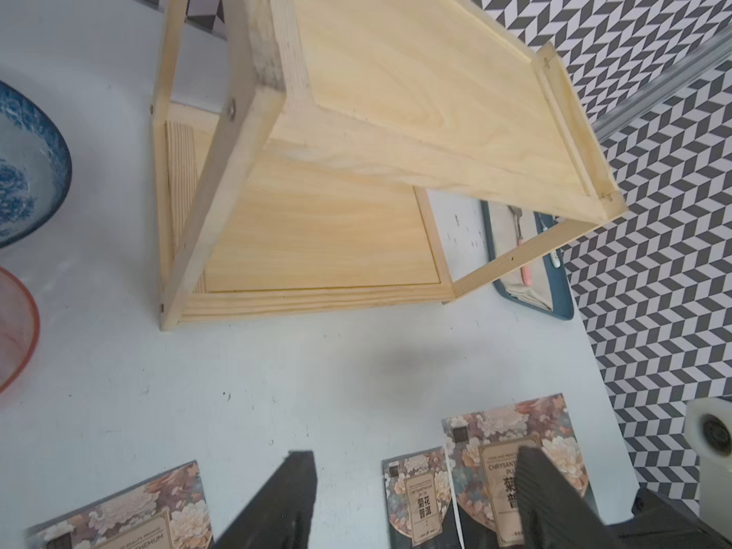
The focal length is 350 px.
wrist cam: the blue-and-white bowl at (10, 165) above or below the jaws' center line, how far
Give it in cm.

Up by 4.0 cm

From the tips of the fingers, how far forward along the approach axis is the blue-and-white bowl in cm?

16.1 cm

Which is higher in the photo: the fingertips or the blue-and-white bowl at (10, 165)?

The blue-and-white bowl at (10, 165)

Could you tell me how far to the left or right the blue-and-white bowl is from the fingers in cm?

Left by 24.7 cm

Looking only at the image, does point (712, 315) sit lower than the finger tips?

No

